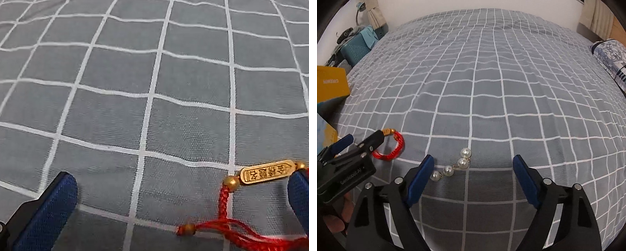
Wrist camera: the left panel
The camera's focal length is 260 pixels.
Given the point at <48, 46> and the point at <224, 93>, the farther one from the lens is the point at <48, 46>.
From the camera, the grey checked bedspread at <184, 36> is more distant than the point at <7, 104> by 2.5 centimeters.
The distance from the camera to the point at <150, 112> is 15.0 centimeters.
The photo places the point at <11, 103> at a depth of 15.8 centimeters.
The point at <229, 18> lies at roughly 19.7 centimeters from the camera.
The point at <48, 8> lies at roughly 22.0 centimeters from the camera.
